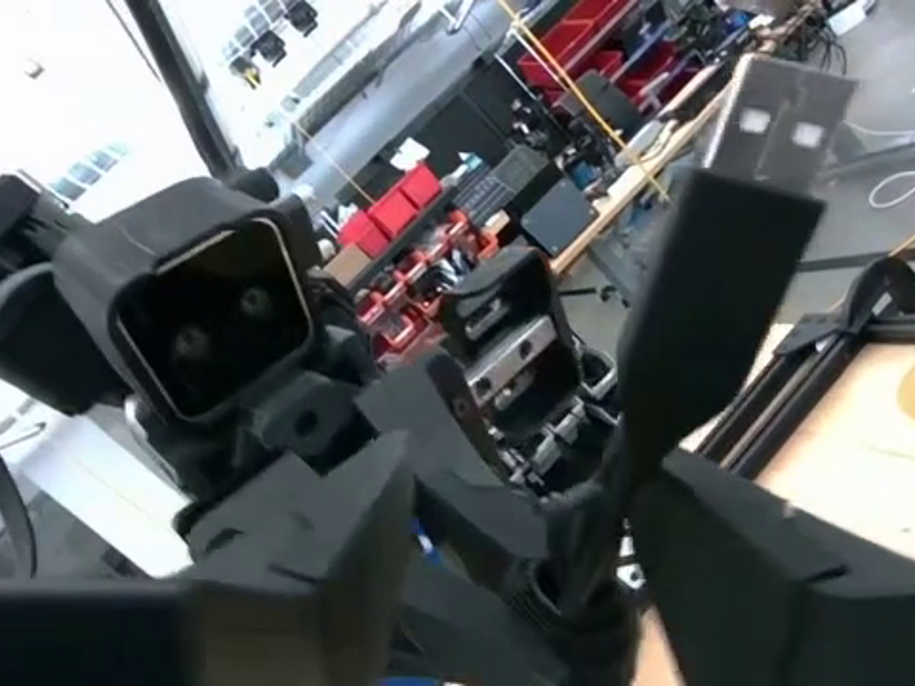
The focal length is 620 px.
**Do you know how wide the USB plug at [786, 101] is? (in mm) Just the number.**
12

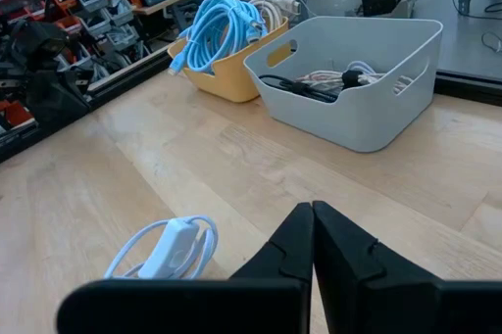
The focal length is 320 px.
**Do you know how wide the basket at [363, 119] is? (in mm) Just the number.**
196

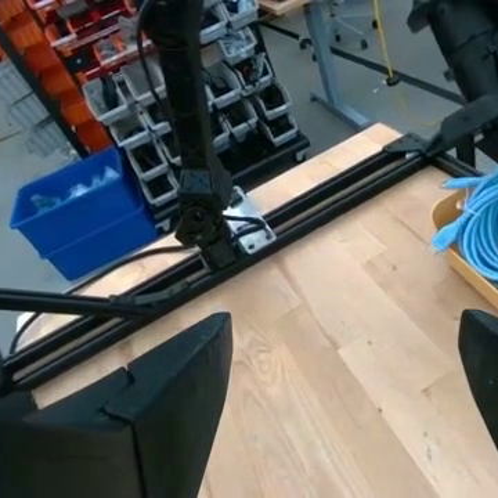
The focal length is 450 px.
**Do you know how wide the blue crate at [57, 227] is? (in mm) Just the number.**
537

